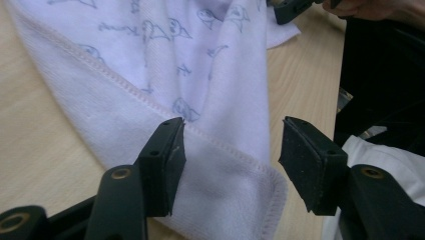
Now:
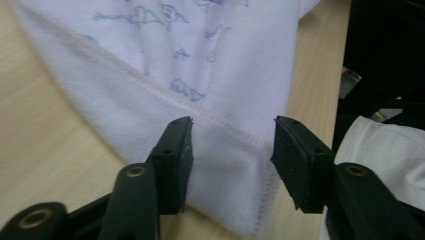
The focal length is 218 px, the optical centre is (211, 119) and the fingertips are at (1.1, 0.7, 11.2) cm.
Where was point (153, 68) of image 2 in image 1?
[157, 85]
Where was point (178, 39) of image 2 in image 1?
[181, 55]
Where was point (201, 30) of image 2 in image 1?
[205, 47]
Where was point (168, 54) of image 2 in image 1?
[173, 72]
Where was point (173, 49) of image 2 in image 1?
[176, 65]
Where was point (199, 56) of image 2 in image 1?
[202, 74]
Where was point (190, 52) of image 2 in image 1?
[192, 68]
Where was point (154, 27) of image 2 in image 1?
[161, 43]
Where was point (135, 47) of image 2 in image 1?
[138, 60]
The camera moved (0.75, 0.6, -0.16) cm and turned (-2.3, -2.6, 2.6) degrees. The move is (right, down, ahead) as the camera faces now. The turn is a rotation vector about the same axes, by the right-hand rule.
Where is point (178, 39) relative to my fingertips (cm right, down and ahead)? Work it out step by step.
In image 1: (181, 55)
Lens distortion: small, but the shift is too small to rely on once the turn is undone
Estimated depth ≈ 14.7 cm
Right of the camera = (x - centre x) · depth / focal length = (178 - 211) · 14.7 / 218 = -2.2 cm
Down from the camera = (y - centre y) · depth / focal length = (39 - 119) · 14.7 / 218 = -5.4 cm
Offset = (right, down, depth) - fingertips = (-2.2, -5.4, 14.7) - (1.1, 0.7, 11.2) = (-3.3, -6.1, 3.5) cm
If I closed now, would that point be between the fingertips? no
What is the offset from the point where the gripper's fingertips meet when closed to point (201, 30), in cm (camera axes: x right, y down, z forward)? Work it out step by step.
In image 1: (205, 47)
Lens distortion: small
Without the rotation = (205, 47) rotated by (2.3, 2.6, -2.6) degrees = (211, 37)
Shift in x = 211 - 201 = 10 px
Pixels from centre = 211 - 211 = 0 px
Depth = (focal length · move right - pixels from centre · move ahead) / shift = (218 · 0.75 - 0 · (-0.16)) / 10 = (163.5 - 0) / 10 = 163.5 / 10 = 16.4 cm
Right of the camera = (x - centre x) · depth / focal length = (201 - 211) · 16.4 / 218 = -0.8 cm
Down from the camera = (y - centre y) · depth / focal length = (30 - 119) · 16.4 / 218 = -6.7 cm
Offset = (right, down, depth) - fingertips = (-0.8, -6.7, 16.4) - (1.1, 0.7, 11.2) = (-1.9, -7.4, 5.2) cm
If I closed now, would that point be between the fingertips? no
